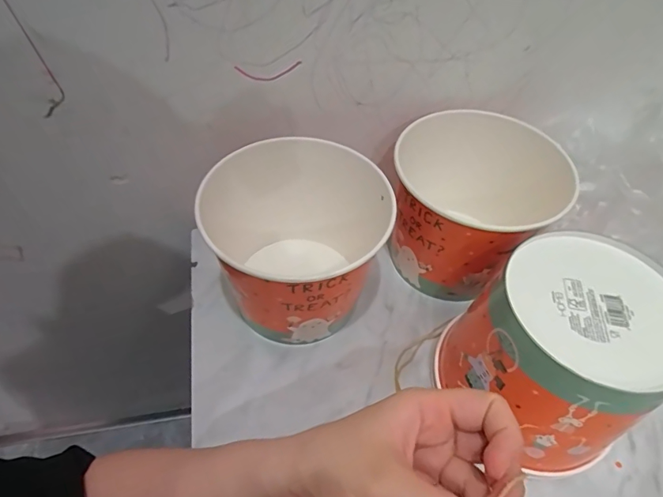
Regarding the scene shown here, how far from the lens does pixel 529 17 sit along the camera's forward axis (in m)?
0.413

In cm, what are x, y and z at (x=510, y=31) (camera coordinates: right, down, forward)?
(16.5, -19.9, 42.0)

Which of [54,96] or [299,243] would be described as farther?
[299,243]

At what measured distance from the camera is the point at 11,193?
46.3cm

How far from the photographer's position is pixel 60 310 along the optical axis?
2.054 feet

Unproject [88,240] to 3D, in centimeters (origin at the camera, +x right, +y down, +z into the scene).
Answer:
(-29.2, -0.9, 52.5)

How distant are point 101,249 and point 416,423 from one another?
456 mm

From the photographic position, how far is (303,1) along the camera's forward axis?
1.204 ft

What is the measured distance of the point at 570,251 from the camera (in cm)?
34.4

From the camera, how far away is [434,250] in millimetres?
417

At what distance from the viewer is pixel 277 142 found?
0.413 metres

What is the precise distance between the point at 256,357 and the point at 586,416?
276 millimetres

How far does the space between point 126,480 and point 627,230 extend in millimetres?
483

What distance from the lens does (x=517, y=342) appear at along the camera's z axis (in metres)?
0.300

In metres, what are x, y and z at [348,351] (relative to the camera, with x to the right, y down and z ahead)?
(0.016, 0.102, 0.430)

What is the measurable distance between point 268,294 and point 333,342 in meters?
0.116

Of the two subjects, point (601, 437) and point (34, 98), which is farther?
point (34, 98)

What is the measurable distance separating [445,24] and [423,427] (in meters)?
0.343

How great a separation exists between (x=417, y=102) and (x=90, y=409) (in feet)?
2.681

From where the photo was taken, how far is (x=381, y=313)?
461mm

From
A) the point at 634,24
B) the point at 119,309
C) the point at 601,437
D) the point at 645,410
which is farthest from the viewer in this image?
the point at 119,309

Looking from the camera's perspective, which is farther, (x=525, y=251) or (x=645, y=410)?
(x=525, y=251)

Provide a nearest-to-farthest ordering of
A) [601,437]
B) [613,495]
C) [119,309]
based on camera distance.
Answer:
[601,437]
[613,495]
[119,309]
